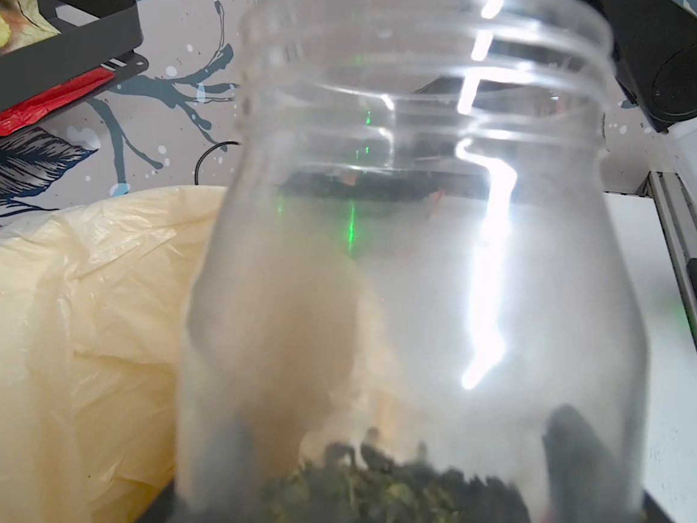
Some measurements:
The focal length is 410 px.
If a tool must reach the dark greenish-black crumbly tea leaves at (394, 508) from the side facing the yellowish plastic bag liner at (0, 352), is that right or left, from the camera's view? Return JSON.
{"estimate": "left"}
If a tool sweeps the yellowish plastic bag liner at (0, 352) leftward in the camera image, does the yellowish plastic bag liner at (0, 352) get closer to the dark greenish-black crumbly tea leaves at (394, 508)? Return JSON.
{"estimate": "no"}
With one ping from a sonar on the camera, would it pick up the echo off the dark greenish-black crumbly tea leaves at (394, 508) after the one off the yellowish plastic bag liner at (0, 352)? Return JSON.
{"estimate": "no"}
After exchanging the positions of the yellowish plastic bag liner at (0, 352) and the dark greenish-black crumbly tea leaves at (394, 508), would the camera see the dark greenish-black crumbly tea leaves at (394, 508) as the nearer of the two? Return JSON.
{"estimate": "no"}
